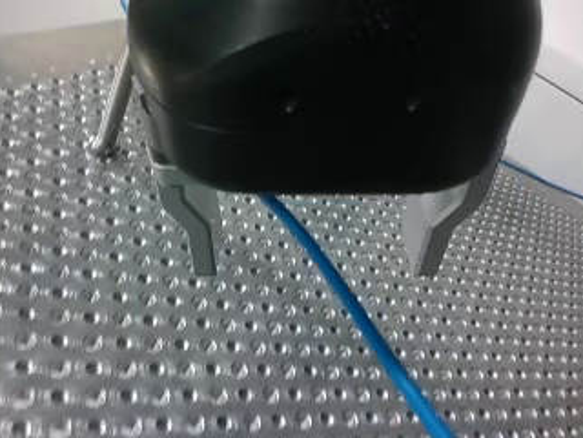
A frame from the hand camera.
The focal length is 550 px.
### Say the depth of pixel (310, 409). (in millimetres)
Looks like 277 mm.

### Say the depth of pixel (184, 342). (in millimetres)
Looks like 274 mm.

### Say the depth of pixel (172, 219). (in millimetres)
Looks like 338 mm.

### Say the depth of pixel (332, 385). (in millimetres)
Looks like 295 mm.

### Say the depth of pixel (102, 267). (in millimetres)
Looks like 285 mm.

